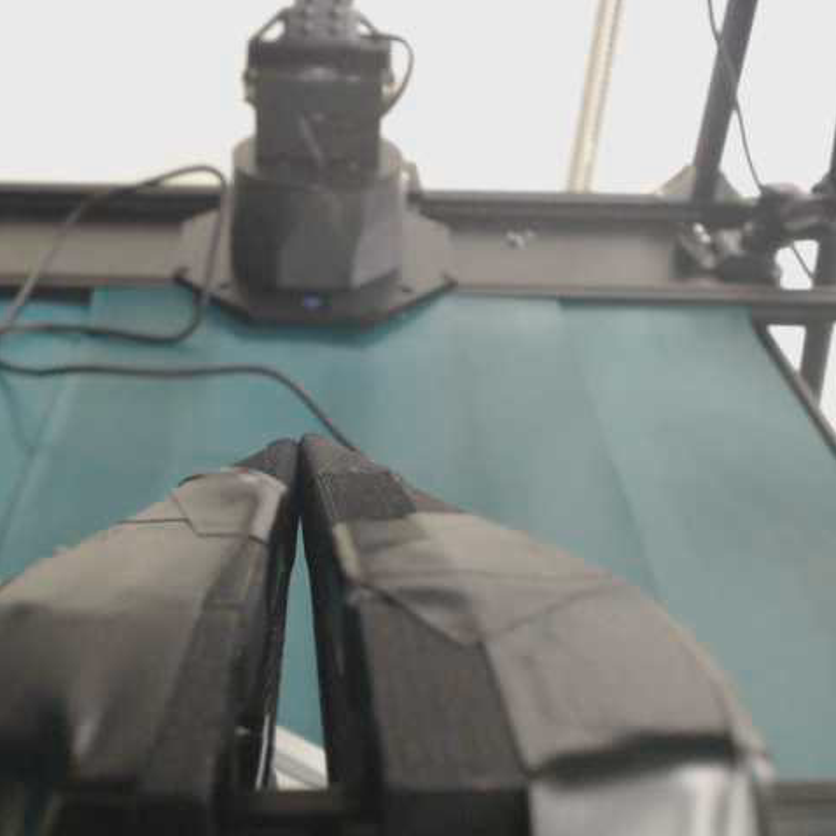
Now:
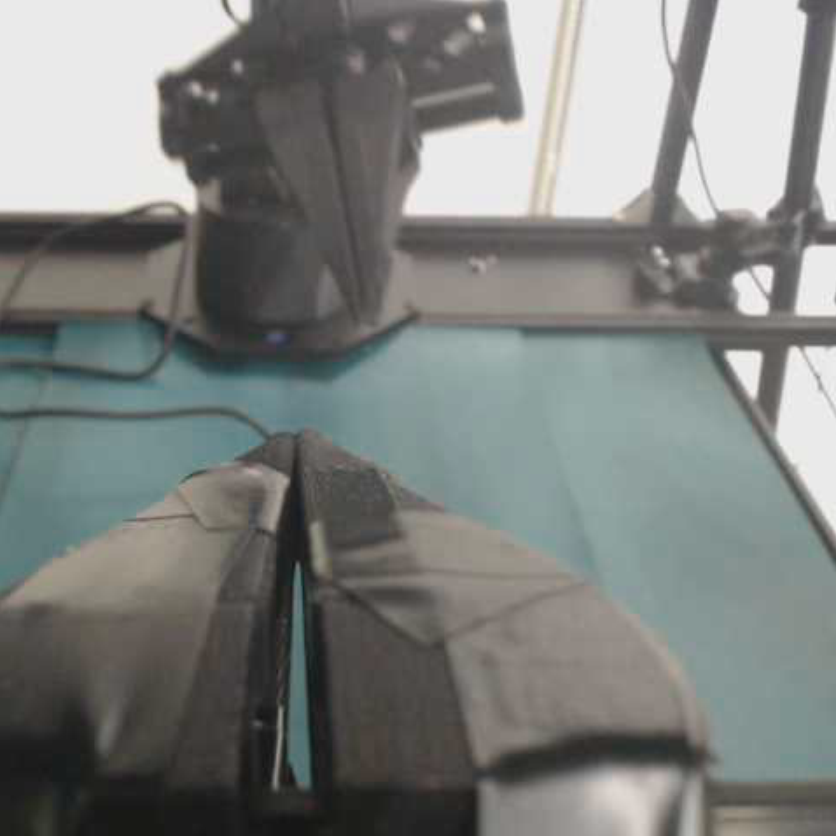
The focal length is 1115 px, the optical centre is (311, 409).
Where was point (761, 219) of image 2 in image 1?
[806, 193]
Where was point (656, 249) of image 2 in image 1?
[698, 226]
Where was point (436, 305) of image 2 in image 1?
[474, 275]
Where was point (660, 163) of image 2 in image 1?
[702, 137]
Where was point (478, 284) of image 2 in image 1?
[517, 256]
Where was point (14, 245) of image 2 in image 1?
[49, 214]
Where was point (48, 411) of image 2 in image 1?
[81, 372]
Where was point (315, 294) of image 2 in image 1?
[352, 263]
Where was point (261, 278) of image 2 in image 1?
[297, 243]
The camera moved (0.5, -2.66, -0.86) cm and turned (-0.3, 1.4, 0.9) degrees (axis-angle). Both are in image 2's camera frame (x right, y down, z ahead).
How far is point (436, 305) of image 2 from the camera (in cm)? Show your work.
Match in image 1: (474, 275)
Lens distortion: small
With the camera's turn undone = (474, 275) rotated by (0.3, -1.4, -0.9) degrees = (444, 267)
Shift in y = 267 − 305 = -38 px
Pixels from centre = 267 − 409 = -142 px
Depth = (focal length × move down − pixels from centre × move ahead) / shift = (1115 × (-2.66) − (-142) × (-0.86)) / (-38) = (-2965.9 − 122.12) / (-38) = -3088.02 / (-38) = 81.3 cm
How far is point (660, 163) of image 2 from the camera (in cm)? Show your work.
Match in image 1: (702, 137)
Lens distortion: small
With the camera's turn undone = (702, 137) rotated by (0.3, -1.4, -0.9) degrees = (668, 127)
Shift in y = 127 − 163 = -36 px
Pixels from centre = 127 − 409 = -282 px
Depth = (focal length × move down − pixels from centre × move ahead) / shift = (1115 × (-2.66) − (-282) × (-0.86)) / (-36) = (-2965.9 − 242.52) / (-36) = -3208.42 / (-36) = 89.1 cm
